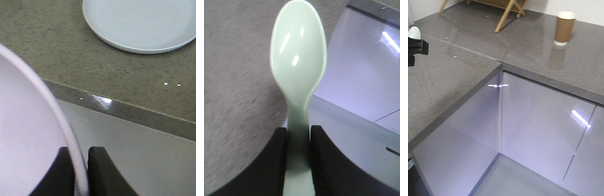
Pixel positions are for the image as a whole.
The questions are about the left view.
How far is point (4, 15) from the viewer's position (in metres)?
0.551

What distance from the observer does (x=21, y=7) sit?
0.567m

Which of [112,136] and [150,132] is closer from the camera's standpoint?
[150,132]

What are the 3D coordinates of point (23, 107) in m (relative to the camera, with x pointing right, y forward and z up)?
(-0.034, 0.136, -0.004)

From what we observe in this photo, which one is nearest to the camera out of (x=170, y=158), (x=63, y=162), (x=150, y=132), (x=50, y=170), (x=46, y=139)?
(x=50, y=170)

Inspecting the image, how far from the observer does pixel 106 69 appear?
1.601ft

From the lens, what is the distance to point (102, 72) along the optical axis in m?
0.485

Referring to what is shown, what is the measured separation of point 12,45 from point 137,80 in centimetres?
22.0

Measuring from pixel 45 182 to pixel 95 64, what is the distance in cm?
42.9

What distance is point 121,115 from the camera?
0.476m

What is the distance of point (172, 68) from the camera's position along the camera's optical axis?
49.1cm

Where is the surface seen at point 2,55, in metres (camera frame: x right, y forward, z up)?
(-0.033, 0.102, 0.015)

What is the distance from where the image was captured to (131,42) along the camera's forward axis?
1.674 ft

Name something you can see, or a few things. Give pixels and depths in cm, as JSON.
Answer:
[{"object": "pale blue plate", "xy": [144, 11], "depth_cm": 56.0}]

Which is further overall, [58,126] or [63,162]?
[58,126]

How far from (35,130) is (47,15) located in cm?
45.5

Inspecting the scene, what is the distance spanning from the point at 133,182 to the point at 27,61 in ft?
1.151

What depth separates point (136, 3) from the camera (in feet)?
1.874
